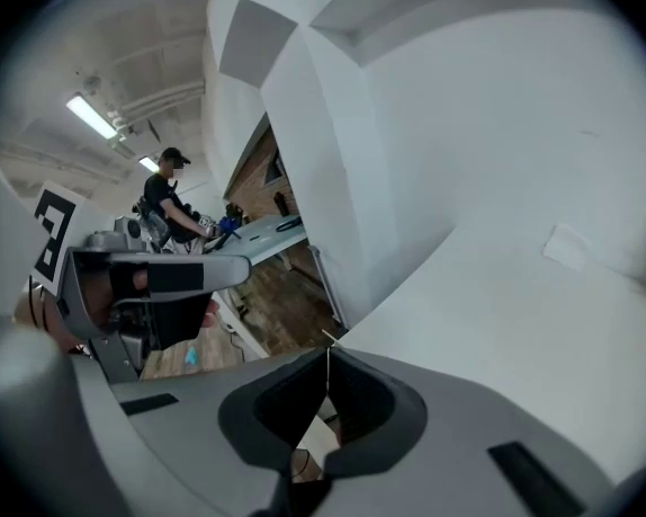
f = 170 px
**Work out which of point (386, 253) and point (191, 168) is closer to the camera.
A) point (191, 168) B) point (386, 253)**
B

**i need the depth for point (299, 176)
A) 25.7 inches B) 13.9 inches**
A

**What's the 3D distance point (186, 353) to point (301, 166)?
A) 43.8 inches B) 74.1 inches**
B

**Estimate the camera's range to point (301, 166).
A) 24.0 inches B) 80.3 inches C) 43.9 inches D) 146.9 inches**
A

